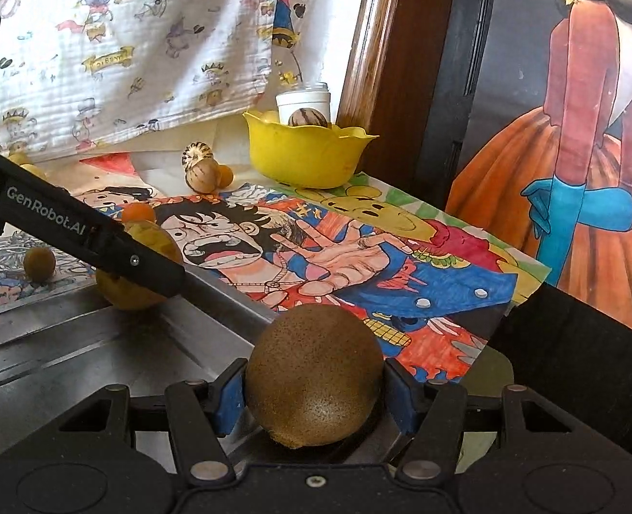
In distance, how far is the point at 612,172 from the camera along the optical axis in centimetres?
51.1

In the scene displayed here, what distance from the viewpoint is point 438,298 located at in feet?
0.881

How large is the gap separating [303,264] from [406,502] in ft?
0.878

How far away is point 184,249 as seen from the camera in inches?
11.65

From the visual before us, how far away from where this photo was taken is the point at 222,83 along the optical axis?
1.664 ft

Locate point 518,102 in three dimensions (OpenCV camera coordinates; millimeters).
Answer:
(415, -325, 613)

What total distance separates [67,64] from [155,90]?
145 millimetres

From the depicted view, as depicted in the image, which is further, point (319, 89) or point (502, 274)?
point (319, 89)

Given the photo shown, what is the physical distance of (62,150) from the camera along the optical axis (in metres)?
0.380

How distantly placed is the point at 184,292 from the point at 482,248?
38.4cm

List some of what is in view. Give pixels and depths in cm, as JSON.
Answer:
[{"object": "metal sink ledge", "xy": [70, 347], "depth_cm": 16.0}, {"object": "small yellow fruit", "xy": [226, 175], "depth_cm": 46.6}, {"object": "brown kiwi", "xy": [315, 374], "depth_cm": 11.3}]

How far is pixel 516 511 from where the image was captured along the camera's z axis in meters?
0.039

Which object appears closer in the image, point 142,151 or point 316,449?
point 316,449

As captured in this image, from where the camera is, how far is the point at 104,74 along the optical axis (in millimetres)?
364

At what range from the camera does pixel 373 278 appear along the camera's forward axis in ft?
0.963

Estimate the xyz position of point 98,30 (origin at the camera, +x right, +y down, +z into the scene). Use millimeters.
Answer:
(-270, -289, 326)

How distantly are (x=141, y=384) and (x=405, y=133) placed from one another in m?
0.714

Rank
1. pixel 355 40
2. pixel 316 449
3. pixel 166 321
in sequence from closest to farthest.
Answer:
pixel 316 449 → pixel 166 321 → pixel 355 40
